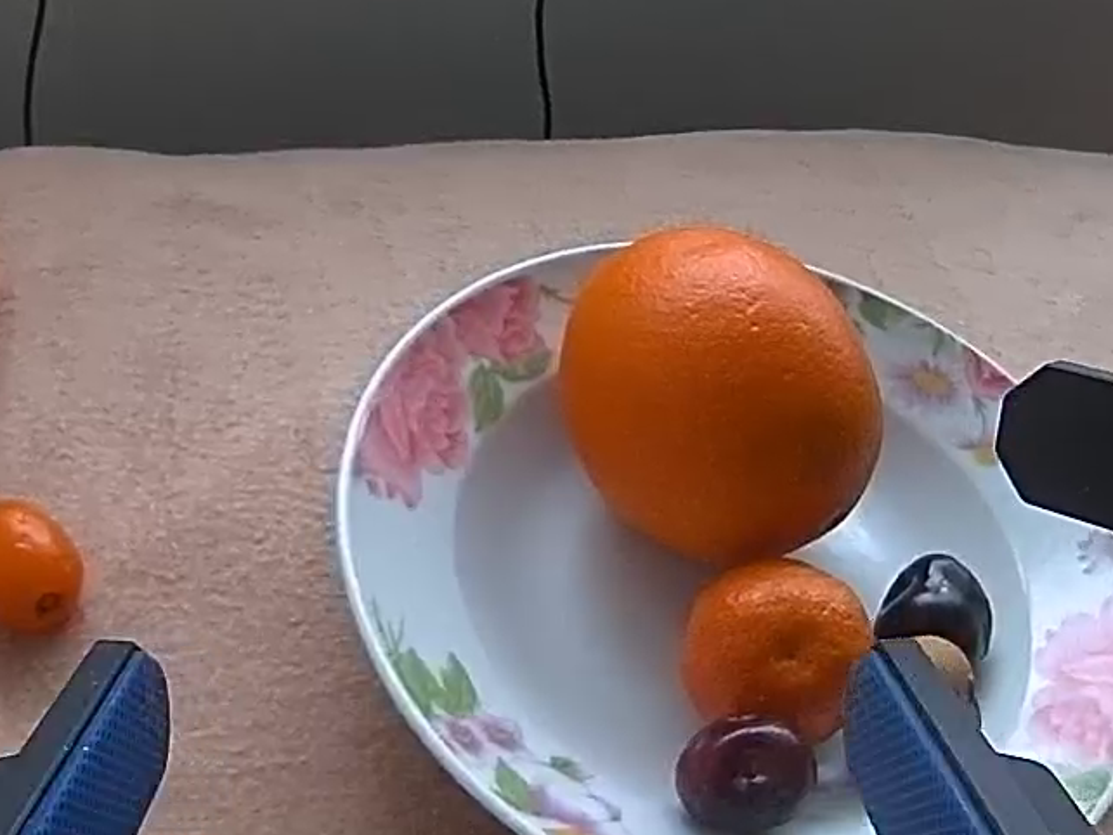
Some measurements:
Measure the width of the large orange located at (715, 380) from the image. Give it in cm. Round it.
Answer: Around 6cm across.
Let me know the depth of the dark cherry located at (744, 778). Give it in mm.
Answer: 166mm.
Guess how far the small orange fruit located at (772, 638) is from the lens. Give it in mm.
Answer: The camera is 183mm from the small orange fruit located at (772, 638).
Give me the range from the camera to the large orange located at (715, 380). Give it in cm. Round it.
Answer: About 20cm.
